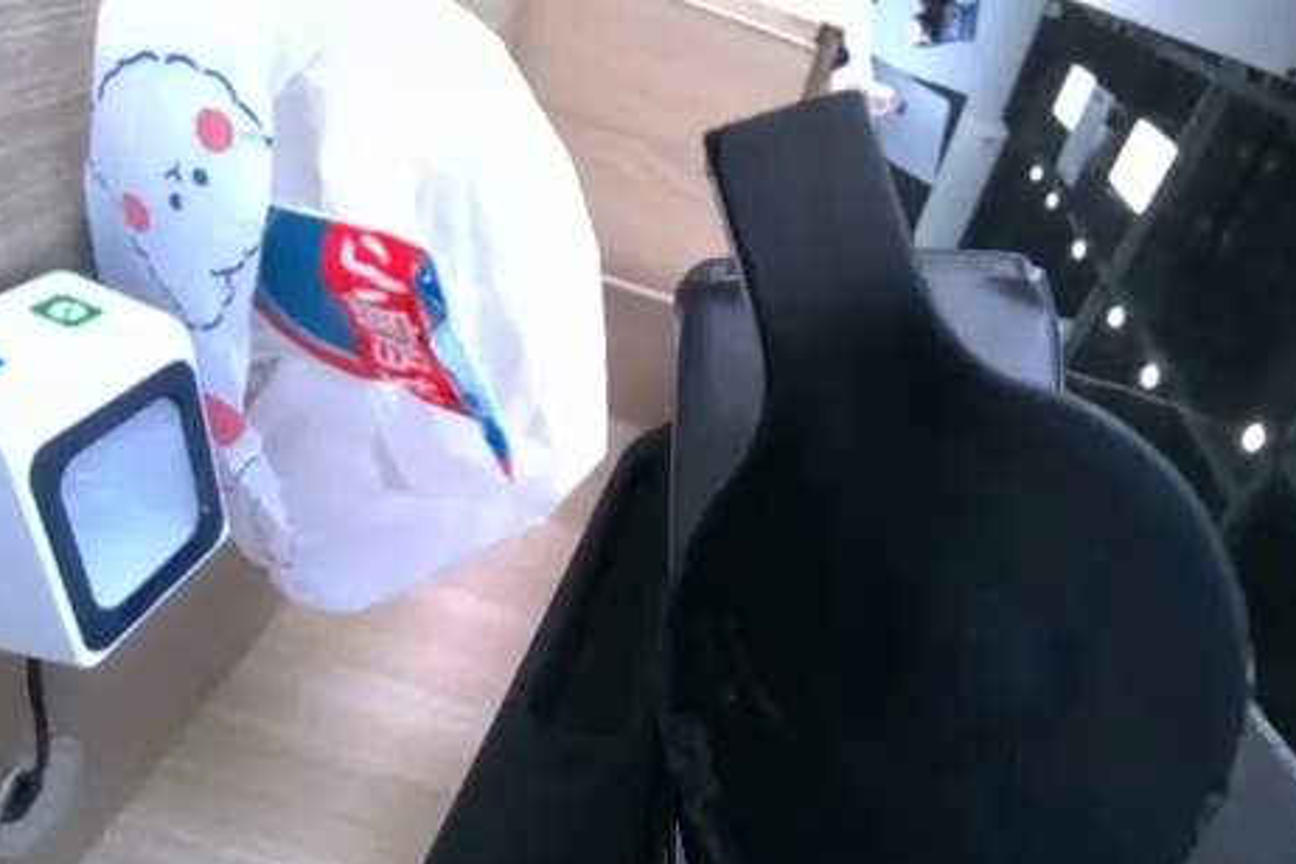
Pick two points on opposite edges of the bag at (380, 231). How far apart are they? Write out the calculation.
Physical size ≈ 17.4 cm
Edges: (192, 328), (556, 141)
Size in pixels = √((556 - 192)² + (328 - 141)²) = 409 px
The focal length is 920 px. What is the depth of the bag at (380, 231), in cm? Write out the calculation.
Depth = focal length × physical size / size in pixels = 920 × 17.4 / 409 = 39.1 cm
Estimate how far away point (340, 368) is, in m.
0.435
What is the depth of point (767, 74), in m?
0.776
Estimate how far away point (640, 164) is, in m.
0.813
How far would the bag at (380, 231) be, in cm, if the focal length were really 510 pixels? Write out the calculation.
Depth = focal length × physical size / size in pixels = 510 × 17.4 / 409 = 21.7 cm
